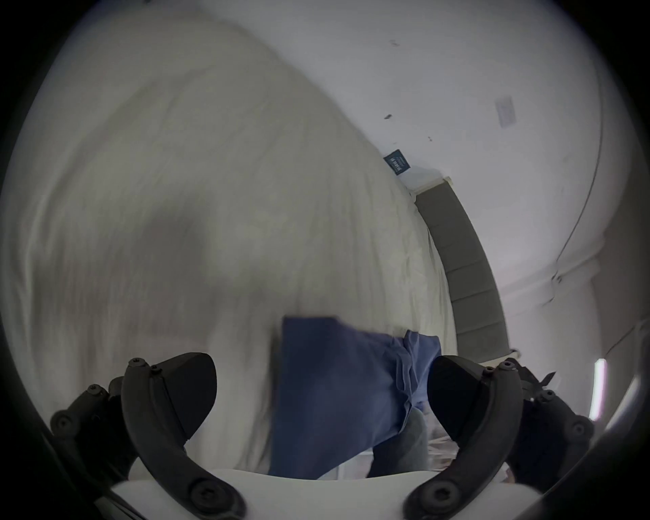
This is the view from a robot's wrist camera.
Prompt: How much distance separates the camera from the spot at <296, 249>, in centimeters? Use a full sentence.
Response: The spot at <296, 249> lies at roughly 19.2 centimeters from the camera.

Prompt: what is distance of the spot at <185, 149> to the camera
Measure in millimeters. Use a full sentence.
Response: Seen from the camera, the spot at <185, 149> lies at a depth of 120 millimeters.

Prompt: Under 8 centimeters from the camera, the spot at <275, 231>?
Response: No

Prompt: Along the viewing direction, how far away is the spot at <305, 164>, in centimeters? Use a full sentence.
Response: From the lens, the spot at <305, 164> is about 26.2 centimeters away.

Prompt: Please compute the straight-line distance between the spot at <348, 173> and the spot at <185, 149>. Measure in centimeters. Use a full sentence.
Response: The estimated distance from the spot at <185, 149> to the spot at <348, 173> is 32.7 centimeters.

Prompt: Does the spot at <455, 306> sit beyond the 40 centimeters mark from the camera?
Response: Yes

